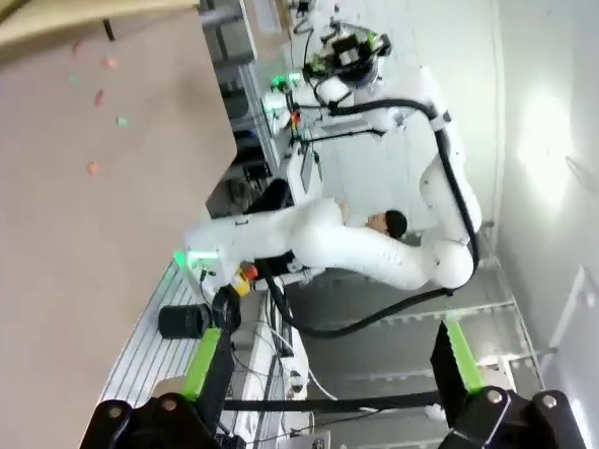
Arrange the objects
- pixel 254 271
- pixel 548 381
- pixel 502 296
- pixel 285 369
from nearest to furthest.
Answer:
pixel 254 271 → pixel 285 369 → pixel 548 381 → pixel 502 296

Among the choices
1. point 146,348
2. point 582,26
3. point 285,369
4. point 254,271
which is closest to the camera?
point 146,348

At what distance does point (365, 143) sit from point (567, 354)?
2.699 m

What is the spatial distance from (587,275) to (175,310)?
99.62 inches

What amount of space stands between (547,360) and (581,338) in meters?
0.632

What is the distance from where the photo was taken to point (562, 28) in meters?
1.671

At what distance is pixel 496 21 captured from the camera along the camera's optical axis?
2.595m

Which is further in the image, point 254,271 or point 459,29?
point 459,29

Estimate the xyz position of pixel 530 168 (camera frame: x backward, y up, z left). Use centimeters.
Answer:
(-270.6, 48.8, -198.2)

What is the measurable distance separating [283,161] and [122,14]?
1812 millimetres

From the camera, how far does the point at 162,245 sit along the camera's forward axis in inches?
23.20

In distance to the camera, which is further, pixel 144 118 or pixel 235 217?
pixel 235 217

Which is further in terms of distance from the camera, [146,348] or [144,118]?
[146,348]

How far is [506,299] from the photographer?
326.8 centimetres

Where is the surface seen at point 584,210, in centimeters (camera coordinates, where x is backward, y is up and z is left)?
(-193.0, 10.6, -189.5)

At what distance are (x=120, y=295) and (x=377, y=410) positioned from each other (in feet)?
1.503

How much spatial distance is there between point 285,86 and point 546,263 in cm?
249.4

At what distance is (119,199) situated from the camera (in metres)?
0.488

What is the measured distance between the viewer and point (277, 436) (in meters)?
1.035

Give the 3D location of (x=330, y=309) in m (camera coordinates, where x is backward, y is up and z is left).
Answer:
(-3.485, -0.822, -0.305)

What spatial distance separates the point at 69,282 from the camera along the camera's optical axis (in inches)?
14.76

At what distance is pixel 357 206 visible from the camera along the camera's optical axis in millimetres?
4055

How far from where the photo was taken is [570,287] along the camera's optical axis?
7.235 feet
